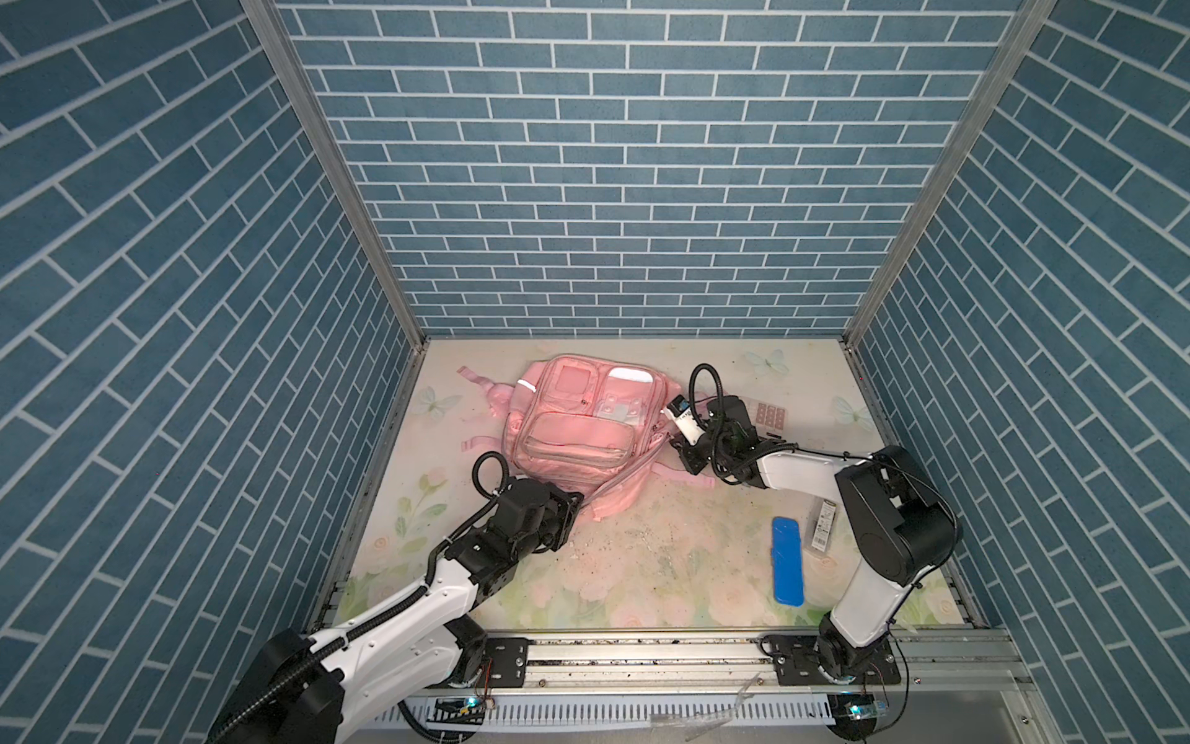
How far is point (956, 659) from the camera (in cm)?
77.5
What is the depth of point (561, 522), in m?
0.744
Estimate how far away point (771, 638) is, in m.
0.773
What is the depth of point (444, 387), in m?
1.126
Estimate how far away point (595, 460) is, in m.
0.873
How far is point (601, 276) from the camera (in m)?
1.115
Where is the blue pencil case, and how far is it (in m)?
(787, 566), 0.854 m
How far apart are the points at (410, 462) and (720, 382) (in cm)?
69.6
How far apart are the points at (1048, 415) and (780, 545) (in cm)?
47.4
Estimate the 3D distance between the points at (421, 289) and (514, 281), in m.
0.237
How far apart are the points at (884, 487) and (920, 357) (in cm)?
59.1
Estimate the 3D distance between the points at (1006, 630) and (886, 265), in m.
0.768
